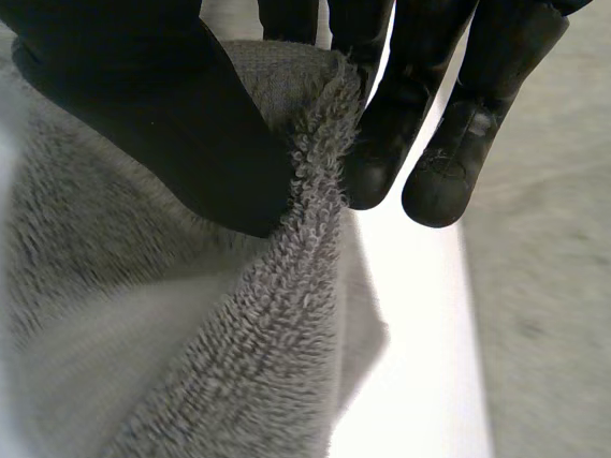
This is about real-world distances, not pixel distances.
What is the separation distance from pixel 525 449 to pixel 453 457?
0.562 feet

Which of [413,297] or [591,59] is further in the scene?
[591,59]

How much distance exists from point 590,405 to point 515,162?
0.335 m

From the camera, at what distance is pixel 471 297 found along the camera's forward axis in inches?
24.09

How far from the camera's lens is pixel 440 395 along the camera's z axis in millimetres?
433

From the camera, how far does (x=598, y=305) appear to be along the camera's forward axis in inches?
20.70

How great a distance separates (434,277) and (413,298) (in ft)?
0.271

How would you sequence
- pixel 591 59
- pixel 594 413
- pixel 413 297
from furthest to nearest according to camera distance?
1. pixel 591 59
2. pixel 594 413
3. pixel 413 297

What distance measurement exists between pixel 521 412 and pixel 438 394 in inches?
7.57

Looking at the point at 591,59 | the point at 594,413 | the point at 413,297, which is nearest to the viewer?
the point at 413,297

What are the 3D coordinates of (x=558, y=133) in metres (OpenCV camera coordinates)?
(0.361, -0.136, 0.604)

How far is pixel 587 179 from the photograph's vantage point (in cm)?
56.8

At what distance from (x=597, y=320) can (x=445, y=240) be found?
8.07 inches

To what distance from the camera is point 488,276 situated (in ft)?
2.002

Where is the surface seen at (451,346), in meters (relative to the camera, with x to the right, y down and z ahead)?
(0.171, 0.138, 0.496)

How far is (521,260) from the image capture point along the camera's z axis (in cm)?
59.0

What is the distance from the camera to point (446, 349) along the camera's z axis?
47.6 cm

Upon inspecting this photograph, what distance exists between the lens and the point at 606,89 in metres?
0.583

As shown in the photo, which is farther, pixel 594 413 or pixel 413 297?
pixel 594 413

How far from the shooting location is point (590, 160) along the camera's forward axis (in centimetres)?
57.3

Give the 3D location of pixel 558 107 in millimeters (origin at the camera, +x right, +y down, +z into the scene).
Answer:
(366, -176, 612)

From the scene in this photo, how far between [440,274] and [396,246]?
0.135 meters

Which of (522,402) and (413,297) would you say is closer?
(413,297)
